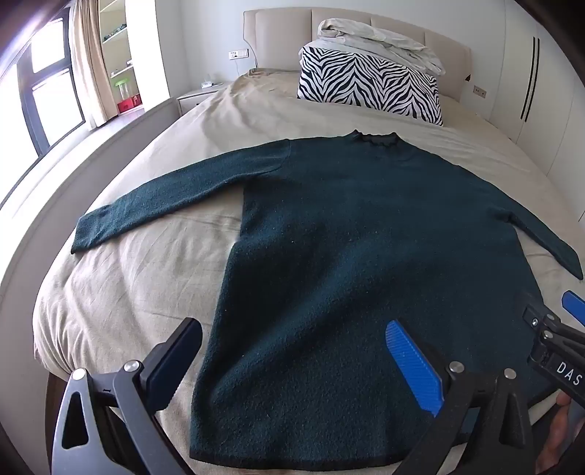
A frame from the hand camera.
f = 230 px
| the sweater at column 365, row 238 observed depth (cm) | 25.6 |
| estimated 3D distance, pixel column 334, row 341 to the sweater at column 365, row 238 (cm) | 13.0 |
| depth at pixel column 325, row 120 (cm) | 53.0 |
